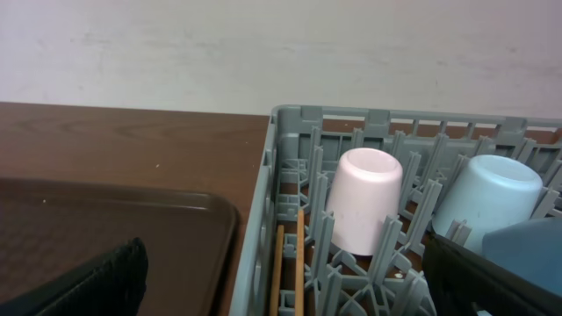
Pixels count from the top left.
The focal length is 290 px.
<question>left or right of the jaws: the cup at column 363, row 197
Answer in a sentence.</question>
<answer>Aligning the TCP with the cup at column 363, row 197 requires a shift to the right.</answer>
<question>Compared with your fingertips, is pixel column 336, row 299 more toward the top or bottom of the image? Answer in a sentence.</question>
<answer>Pixel column 336, row 299 is nearer the bottom of the image than the fingertips.</answer>
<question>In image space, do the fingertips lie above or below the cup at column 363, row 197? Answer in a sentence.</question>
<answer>In the image, the fingertips are below the cup at column 363, row 197.</answer>
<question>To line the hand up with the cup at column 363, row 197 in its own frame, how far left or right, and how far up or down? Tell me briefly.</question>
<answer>It's 2.8 in to the right and 2.4 in down.</answer>
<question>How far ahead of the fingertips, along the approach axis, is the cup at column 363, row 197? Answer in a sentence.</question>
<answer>The axial distance from the jaws to the cup at column 363, row 197 is 5.3 in.</answer>
